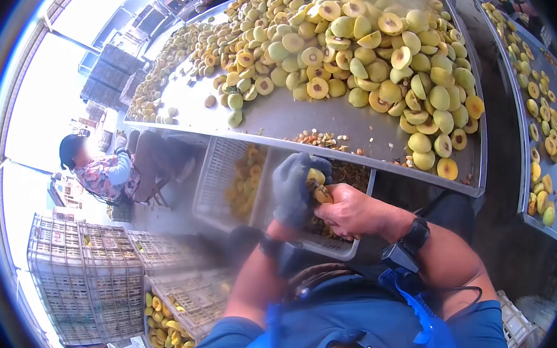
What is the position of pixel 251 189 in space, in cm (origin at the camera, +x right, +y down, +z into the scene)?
(-12.9, 7.5, 94.2)

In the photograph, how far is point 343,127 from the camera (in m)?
0.496

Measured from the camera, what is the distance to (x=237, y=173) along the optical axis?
1.001 m

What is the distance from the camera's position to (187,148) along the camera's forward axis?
1321 millimetres

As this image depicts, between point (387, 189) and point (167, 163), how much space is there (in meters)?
1.436

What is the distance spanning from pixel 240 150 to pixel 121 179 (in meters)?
0.837

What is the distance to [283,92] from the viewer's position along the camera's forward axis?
610 millimetres

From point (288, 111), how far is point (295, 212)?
1.195 feet

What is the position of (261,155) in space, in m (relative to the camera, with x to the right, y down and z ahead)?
(-0.082, -0.091, 0.964)

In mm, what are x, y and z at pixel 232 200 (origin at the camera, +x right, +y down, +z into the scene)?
(-239, 136, 999)

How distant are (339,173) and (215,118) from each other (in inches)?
23.37

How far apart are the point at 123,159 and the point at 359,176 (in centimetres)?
145.3

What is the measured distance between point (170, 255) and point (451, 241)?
1.081 m

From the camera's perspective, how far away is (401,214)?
0.834 ft

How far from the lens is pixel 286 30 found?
47.9cm

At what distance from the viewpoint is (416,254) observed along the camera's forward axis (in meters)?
0.228

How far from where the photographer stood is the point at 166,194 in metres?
1.545

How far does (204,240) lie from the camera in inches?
49.18
